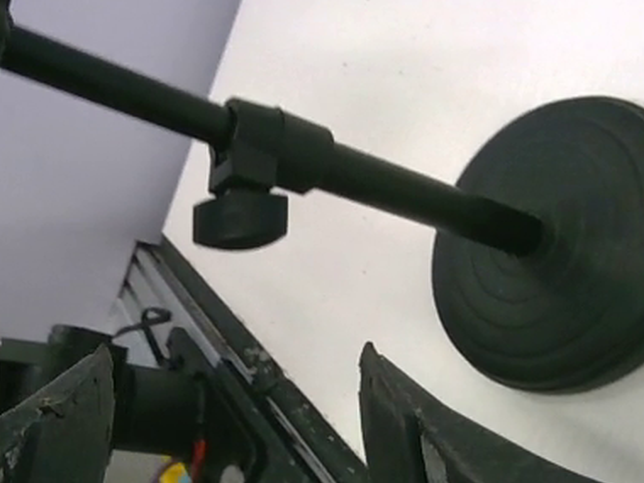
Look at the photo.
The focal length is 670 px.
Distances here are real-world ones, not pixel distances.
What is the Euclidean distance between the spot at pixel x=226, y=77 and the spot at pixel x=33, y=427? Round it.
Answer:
Roughly 57 centimetres
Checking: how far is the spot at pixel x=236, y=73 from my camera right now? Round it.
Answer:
Roughly 61 centimetres
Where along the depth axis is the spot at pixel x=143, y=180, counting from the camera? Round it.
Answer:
Roughly 71 centimetres
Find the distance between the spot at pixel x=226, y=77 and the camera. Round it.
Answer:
Roughly 63 centimetres
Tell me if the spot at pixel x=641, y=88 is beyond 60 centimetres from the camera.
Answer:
No
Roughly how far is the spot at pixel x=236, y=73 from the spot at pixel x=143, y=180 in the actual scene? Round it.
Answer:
Roughly 18 centimetres
